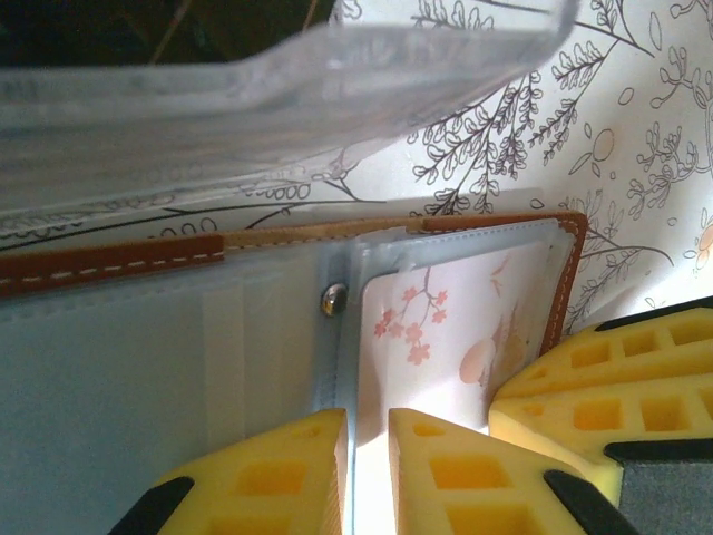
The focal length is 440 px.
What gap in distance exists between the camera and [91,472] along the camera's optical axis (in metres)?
0.067

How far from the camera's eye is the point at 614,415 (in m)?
0.093

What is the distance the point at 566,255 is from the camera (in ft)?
0.388

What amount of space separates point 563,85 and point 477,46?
0.098 feet

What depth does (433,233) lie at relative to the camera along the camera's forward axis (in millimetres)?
92

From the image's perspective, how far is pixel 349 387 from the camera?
90mm

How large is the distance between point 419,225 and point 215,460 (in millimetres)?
59

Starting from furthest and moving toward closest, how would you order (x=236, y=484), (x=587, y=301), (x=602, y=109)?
(x=587, y=301) > (x=602, y=109) > (x=236, y=484)

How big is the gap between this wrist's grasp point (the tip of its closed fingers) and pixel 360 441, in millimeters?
5

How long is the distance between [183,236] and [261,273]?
1.4 cm

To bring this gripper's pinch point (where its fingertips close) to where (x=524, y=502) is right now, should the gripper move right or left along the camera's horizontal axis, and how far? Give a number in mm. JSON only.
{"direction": "right", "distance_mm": 20}

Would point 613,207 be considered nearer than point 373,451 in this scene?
No

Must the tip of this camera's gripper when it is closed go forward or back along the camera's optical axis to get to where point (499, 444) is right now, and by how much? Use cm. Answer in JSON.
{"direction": "back", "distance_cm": 2.2}

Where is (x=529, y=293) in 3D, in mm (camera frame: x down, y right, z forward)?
(7, 44, 112)

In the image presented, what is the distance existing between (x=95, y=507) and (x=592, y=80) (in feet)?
0.453

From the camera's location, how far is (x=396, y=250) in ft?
0.275

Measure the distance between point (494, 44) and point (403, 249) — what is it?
47 mm

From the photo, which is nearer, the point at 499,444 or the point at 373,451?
the point at 499,444

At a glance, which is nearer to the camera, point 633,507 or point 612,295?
point 633,507

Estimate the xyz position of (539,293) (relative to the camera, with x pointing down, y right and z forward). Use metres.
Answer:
(0.007, 0.048, 0.115)

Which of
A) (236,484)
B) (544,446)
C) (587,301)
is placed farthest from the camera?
(587,301)

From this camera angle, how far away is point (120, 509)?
7.1 centimetres

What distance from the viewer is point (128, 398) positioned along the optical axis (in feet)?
0.216

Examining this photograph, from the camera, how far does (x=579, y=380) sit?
10.7 cm

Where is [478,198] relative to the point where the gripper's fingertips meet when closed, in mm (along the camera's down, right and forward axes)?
(-51, 26, 8)

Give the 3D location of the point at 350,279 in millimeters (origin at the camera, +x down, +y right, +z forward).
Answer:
(2, -2, 83)
